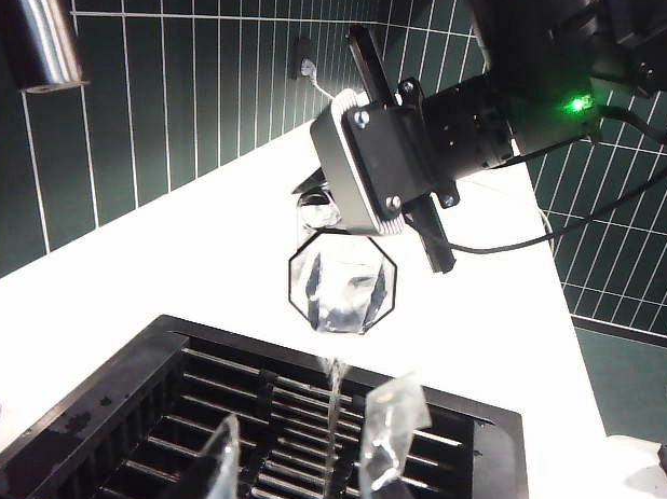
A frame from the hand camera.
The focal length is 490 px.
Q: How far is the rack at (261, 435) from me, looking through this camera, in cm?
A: 49.9 cm.
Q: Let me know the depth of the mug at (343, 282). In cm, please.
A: 34.1 cm.
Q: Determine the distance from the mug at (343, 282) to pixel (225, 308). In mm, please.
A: 280 mm.
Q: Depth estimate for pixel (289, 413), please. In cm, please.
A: 50.1 cm.
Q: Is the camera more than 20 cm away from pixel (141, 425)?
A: Yes.
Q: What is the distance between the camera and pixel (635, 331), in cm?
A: 193.3 cm.
